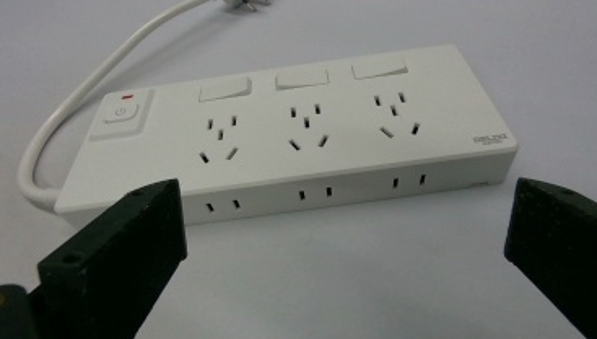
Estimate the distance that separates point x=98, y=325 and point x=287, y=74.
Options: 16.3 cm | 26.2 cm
16.3 cm
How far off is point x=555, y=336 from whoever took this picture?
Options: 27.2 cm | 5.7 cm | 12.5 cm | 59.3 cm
12.5 cm
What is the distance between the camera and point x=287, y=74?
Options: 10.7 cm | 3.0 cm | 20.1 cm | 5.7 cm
20.1 cm
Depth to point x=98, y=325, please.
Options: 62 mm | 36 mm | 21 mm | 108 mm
62 mm
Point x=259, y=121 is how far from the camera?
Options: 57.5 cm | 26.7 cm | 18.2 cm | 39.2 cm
18.2 cm
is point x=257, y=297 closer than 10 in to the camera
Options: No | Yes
Yes
